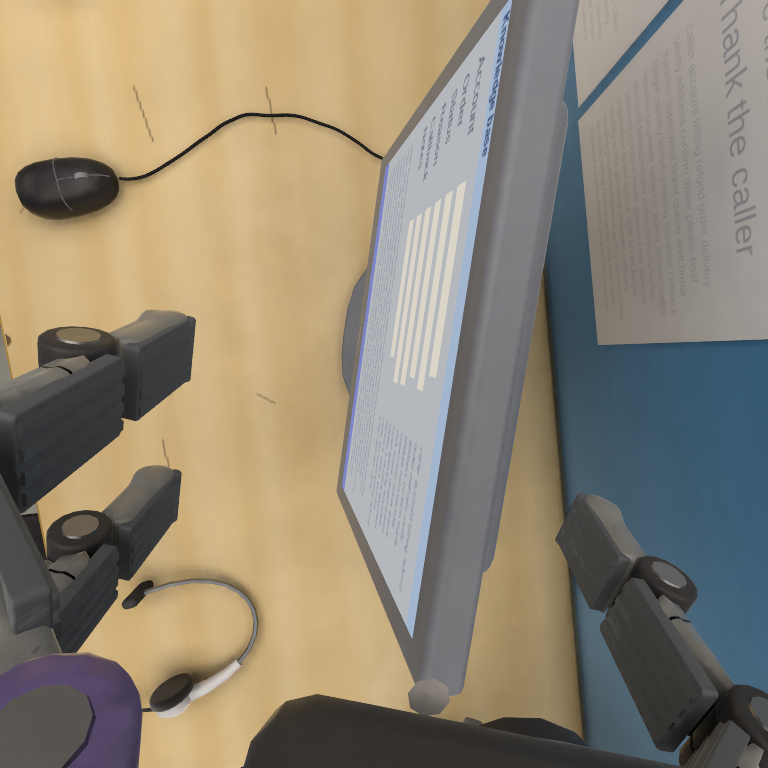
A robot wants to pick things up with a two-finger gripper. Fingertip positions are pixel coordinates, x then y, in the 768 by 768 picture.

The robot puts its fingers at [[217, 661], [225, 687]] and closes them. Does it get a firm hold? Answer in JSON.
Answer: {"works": true}

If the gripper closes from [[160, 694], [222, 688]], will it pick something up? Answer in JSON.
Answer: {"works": false, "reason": "finger_hits_object"}

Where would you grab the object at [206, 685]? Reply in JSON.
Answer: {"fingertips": [[209, 666], [213, 695]]}

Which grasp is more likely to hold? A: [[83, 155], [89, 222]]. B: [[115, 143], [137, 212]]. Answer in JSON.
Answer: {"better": "A", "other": "misses"}

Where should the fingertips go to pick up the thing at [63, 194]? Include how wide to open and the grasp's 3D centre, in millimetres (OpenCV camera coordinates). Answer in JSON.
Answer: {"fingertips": [[63, 154], [82, 224]], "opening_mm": 80, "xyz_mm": [-358, -224, 529]}

